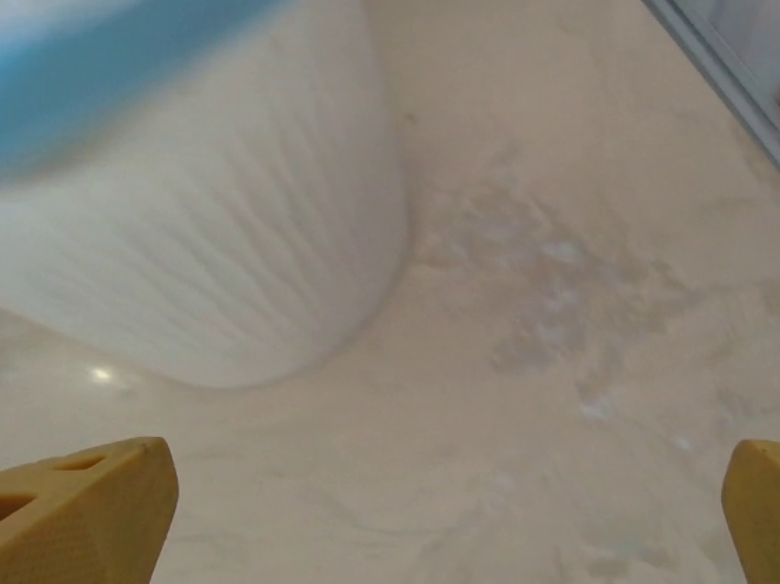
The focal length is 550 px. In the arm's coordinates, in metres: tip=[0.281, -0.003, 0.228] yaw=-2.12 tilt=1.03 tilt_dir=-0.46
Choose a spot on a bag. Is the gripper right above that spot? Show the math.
Bag: at (128, 60)
Going straight down, the gripper lands at: (514, 557)
Offset right in the picture ≈ -0.073 m
Offset up in the picture ≈ 0.089 m
Picture right, in the arm's axes = (cos(yaw), sin(yaw)) = (cos(-2.12), sin(-2.12)) = (-0.522, -0.853)
Picture up, in the arm's axes = (-sin(yaw), cos(yaw)) = (0.853, -0.522)
Move = offset right · picture right + offset up · picture up = -0.073 · (-0.522, -0.853) + 0.089 · (0.853, -0.522) = (0.114, 0.016) m
Goal = tip + move = (0.281, -0.003) + (0.114, 0.016) = (0.395, 0.013) m
Length of the move = √(0.114² + 0.016²) = 0.115 m
Lined up (within 0.02 m)? 0.115 ≥ 0.02, so no
